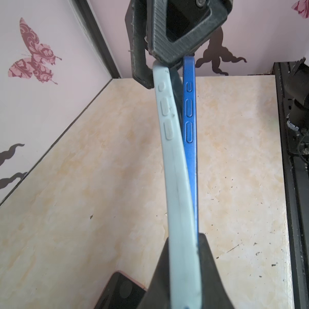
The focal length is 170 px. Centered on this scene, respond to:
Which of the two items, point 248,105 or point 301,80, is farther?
point 248,105

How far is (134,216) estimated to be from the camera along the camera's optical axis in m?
0.401

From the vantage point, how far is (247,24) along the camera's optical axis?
0.529m

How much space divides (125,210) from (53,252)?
0.164m

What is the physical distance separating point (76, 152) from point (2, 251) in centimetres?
26.9

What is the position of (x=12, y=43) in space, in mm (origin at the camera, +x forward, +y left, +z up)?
(583, 414, 311)

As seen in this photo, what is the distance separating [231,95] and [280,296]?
0.494 metres

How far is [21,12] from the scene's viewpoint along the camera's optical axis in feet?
1.932

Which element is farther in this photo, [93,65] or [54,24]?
[93,65]

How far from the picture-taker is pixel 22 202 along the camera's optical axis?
1.760 feet

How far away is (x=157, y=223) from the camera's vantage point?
37.4 cm

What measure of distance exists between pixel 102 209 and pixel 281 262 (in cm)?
37.7

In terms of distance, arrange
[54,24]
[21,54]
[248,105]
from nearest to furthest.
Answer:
[248,105] → [21,54] → [54,24]

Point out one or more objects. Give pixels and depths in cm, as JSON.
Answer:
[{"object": "blue slab phone", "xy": [189, 120], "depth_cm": 9.1}]

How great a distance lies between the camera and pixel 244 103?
50.0 cm

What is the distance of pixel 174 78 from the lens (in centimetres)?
11.1

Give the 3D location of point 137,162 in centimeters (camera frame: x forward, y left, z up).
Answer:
(49.2, 4.1, -2.1)

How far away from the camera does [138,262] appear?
1.126 feet
